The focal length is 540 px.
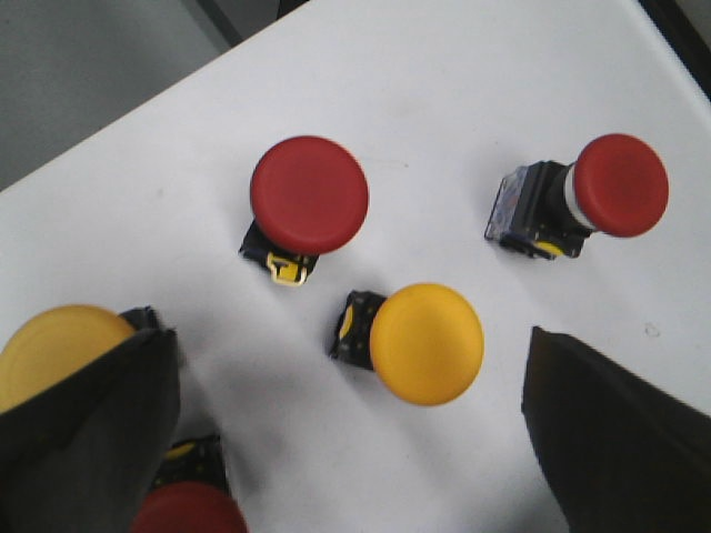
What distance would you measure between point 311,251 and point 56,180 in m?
0.125

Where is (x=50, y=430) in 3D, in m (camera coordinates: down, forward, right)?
(0.024, 0.069, -0.039)

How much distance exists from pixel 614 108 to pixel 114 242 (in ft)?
0.839

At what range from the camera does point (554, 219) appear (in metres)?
0.224

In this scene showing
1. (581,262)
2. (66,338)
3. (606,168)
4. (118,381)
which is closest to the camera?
(118,381)

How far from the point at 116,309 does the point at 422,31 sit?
0.192 m

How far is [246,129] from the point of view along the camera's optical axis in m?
0.245

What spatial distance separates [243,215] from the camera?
0.787 ft

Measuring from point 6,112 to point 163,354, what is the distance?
3.280 feet

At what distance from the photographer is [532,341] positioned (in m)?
0.111

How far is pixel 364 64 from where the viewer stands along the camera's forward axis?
0.262 meters

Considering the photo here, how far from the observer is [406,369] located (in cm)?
17.1

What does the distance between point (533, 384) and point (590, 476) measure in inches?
0.91

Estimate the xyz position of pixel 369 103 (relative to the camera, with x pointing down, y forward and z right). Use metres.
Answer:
(-0.066, 0.260, 0.006)

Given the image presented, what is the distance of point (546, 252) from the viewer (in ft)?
0.801

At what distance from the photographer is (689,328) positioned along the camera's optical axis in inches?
11.19

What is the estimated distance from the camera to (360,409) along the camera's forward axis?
0.240 m

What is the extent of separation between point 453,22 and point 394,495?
22.6 cm

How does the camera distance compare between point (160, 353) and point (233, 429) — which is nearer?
point (160, 353)

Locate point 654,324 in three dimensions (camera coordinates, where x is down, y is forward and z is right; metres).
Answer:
(0.042, 0.280, 0.152)

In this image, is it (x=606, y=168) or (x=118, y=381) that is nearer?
(x=118, y=381)

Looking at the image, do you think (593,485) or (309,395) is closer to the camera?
(593,485)

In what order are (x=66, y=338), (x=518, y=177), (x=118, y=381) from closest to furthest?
(x=118, y=381), (x=66, y=338), (x=518, y=177)
